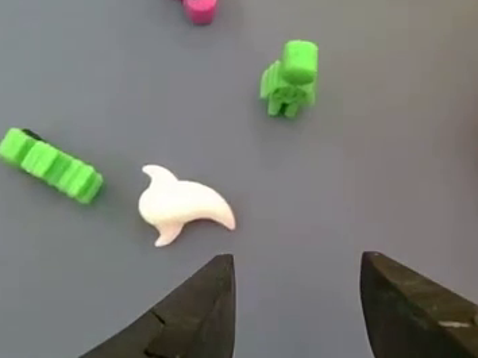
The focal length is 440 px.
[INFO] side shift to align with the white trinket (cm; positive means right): -3.4
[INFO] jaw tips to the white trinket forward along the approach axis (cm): 3.7
